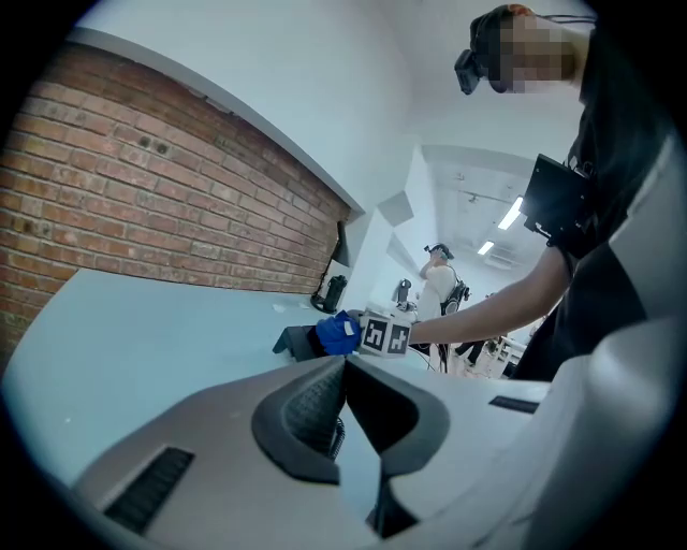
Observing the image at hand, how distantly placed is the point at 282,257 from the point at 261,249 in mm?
132

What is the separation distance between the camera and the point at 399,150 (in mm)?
1018

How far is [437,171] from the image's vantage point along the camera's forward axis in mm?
2391

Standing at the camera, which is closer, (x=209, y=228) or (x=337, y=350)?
(x=337, y=350)

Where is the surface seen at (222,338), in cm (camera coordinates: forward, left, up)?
(34.4, 31.1, -16.7)

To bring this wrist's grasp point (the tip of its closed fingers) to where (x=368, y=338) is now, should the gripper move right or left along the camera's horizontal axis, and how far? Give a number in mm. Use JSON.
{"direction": "right", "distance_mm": 39}

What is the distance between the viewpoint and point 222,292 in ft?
1.904

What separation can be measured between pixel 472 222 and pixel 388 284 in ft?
10.540

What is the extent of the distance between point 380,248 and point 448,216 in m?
3.666

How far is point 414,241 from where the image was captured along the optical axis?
2339 millimetres

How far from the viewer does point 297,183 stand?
2.442 ft

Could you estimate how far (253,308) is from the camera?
1.890ft

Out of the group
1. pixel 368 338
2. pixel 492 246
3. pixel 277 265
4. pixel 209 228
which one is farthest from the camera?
pixel 492 246

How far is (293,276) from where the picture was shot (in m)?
0.934

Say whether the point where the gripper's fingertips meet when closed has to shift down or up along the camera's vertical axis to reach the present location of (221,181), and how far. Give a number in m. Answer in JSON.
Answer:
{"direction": "up", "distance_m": 0.406}

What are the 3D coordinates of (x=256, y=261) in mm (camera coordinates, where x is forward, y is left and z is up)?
(713, 417, 59)

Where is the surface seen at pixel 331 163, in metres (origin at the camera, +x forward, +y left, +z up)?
(0.692, 0.061, 0.532)

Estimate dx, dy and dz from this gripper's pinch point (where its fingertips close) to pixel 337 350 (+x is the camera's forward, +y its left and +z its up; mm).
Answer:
(217, 21, -111)

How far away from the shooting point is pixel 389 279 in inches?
94.50

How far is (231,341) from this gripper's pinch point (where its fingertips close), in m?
0.405

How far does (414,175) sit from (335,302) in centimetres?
110.1

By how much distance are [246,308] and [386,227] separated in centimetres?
115.3

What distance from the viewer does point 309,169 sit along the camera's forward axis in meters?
0.697

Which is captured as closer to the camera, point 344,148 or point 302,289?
point 344,148

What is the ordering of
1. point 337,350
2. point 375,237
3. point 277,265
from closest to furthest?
point 337,350 → point 277,265 → point 375,237

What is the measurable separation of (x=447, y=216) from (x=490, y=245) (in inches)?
70.26

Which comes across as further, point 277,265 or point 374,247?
point 374,247
